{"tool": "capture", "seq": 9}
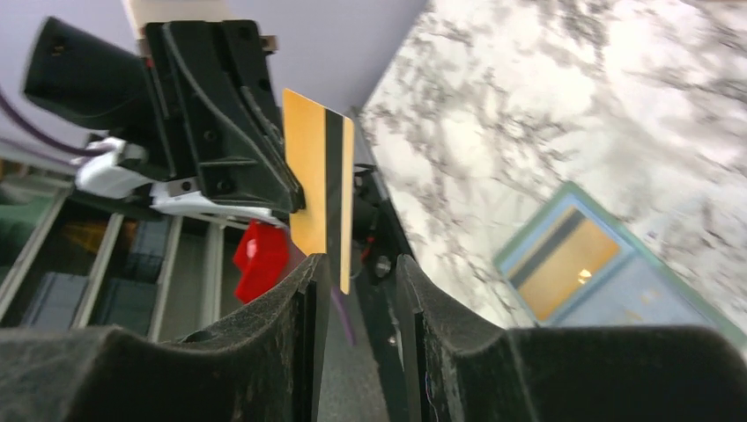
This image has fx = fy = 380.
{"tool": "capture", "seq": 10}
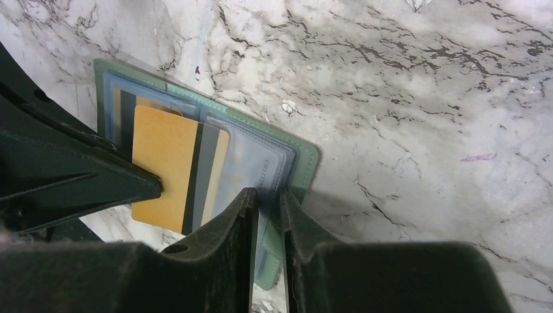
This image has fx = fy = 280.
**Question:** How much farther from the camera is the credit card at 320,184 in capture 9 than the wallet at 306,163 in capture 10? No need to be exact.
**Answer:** 1 inch

